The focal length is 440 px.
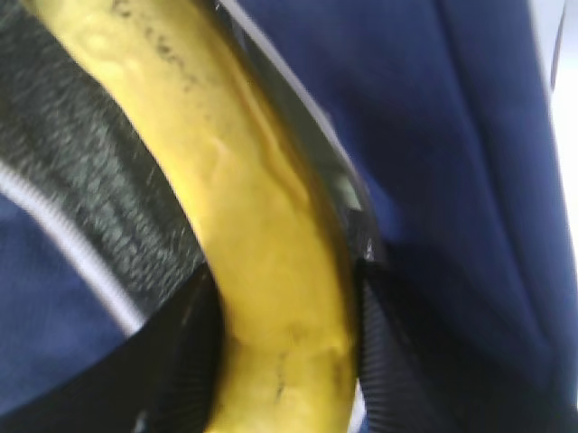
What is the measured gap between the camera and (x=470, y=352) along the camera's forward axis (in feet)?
0.253

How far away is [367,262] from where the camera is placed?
11.6 cm

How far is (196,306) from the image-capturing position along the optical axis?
0.093 m

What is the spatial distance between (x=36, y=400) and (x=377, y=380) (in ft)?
0.210

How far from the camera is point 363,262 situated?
11.6 centimetres

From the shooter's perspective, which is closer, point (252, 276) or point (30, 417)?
point (30, 417)

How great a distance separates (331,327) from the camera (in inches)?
3.67

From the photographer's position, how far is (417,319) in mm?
88

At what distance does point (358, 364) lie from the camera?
10.9 centimetres

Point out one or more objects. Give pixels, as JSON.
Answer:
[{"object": "banana", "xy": [262, 252]}]

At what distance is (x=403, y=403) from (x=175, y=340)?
0.041 meters

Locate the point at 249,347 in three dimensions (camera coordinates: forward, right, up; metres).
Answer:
(0.092, -0.009, -0.031)

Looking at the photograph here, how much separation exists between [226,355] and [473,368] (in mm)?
50

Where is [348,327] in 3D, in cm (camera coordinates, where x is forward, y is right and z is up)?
(9.5, 1.2, -2.7)

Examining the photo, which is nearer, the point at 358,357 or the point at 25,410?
the point at 25,410

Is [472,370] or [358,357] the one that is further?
[358,357]

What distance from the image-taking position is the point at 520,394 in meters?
0.064

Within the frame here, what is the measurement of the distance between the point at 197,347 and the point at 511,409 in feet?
0.188
